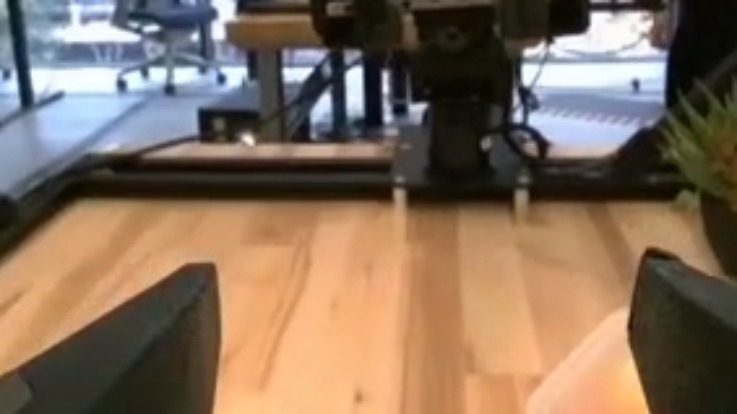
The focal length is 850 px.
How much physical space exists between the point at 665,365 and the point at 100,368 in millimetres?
62

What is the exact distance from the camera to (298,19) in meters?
2.10

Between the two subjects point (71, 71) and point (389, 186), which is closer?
point (389, 186)

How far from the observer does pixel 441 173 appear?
2.533 feet

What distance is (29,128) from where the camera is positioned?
13.680 feet

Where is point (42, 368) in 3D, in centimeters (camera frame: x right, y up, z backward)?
(-2.9, -1.4, -7.5)

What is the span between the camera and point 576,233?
27.17 inches

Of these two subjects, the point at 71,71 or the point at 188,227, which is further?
the point at 71,71

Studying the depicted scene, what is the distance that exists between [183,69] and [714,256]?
4211mm

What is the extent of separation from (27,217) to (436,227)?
34.6 cm

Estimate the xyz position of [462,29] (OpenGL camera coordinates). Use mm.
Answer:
(65, 125, -590)

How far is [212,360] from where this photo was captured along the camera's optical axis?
0.336 ft

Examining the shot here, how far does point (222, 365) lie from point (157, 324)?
0.43 meters

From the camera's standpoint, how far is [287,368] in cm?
50.0

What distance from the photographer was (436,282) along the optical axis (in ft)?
2.00

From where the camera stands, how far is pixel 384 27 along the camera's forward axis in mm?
555

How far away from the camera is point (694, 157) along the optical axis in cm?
60.3

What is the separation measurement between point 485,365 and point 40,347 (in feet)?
0.90

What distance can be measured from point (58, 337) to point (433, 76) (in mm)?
368

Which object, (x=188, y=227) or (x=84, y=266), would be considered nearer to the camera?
(x=84, y=266)

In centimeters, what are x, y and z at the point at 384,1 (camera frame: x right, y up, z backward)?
(1.0, 13.5, -54.5)

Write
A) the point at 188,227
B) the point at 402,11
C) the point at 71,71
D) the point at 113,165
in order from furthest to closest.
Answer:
the point at 71,71 → the point at 113,165 → the point at 188,227 → the point at 402,11

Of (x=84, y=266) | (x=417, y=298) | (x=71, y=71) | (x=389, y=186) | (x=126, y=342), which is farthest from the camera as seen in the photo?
(x=71, y=71)
